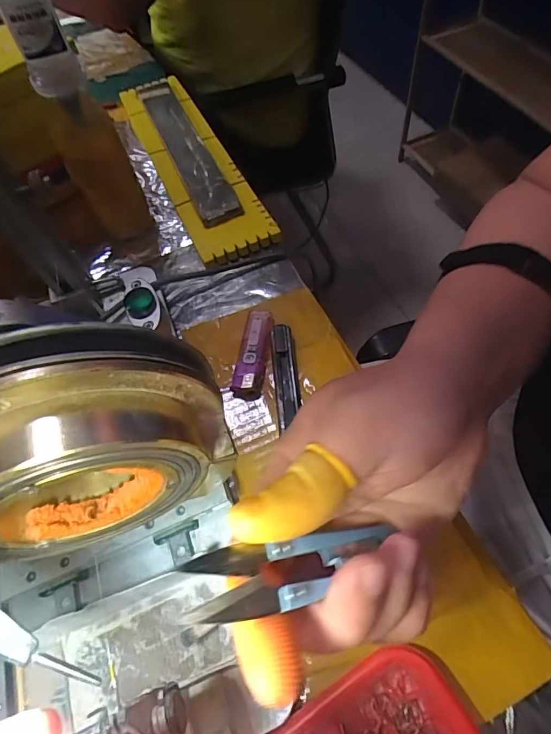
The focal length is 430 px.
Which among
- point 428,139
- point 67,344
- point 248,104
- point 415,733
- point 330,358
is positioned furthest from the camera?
point 428,139

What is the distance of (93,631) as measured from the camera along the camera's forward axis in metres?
0.261

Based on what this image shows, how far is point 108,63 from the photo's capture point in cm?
65.8

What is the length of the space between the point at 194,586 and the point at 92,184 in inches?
13.81

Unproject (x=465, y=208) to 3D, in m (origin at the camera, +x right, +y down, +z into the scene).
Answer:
(0.622, -0.520, 1.380)

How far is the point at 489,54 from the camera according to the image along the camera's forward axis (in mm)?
1245

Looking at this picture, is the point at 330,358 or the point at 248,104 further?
the point at 248,104

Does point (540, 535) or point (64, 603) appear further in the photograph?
point (540, 535)

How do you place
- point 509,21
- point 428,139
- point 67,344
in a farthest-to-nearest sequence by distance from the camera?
point 428,139 > point 509,21 > point 67,344

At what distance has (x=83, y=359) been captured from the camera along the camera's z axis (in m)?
0.138

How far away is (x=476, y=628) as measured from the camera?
0.834ft

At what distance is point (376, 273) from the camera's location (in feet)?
5.229

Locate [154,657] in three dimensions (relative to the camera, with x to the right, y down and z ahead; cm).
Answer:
(-6.8, 16.3, 25.2)

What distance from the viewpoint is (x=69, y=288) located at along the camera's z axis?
340mm

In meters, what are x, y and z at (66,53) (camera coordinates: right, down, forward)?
(-0.157, -0.236, 0.318)

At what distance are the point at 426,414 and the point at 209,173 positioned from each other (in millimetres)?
397

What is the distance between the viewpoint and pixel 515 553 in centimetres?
37.9

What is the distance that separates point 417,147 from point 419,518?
1.685 m

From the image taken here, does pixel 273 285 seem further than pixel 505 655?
Yes

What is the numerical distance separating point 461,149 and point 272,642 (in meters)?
1.603

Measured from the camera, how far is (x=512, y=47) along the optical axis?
48.73 inches

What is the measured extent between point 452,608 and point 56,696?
8.72 inches

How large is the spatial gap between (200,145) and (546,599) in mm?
569
